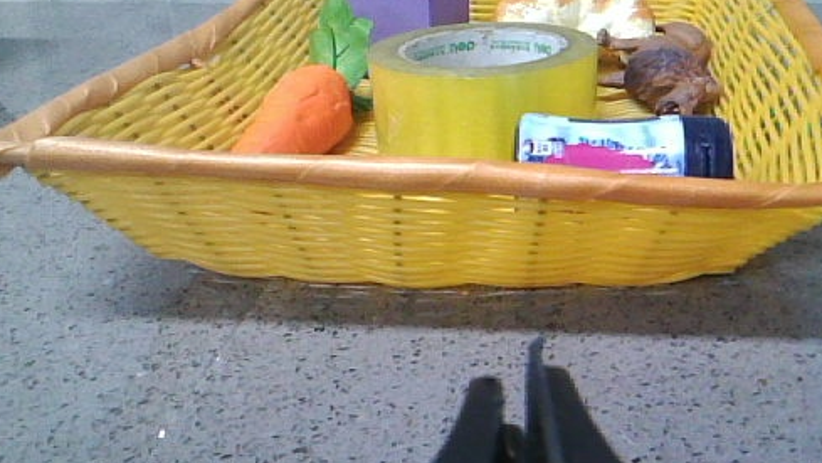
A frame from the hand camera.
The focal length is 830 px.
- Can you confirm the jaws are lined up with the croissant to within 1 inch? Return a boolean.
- False
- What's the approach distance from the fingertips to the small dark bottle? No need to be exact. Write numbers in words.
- Eight inches
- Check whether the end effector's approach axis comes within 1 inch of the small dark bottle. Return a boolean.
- False
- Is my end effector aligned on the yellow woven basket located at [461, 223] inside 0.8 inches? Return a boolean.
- False
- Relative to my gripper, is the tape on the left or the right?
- Left
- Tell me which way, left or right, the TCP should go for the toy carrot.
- Left
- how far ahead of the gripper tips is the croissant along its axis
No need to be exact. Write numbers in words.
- Sixteen inches
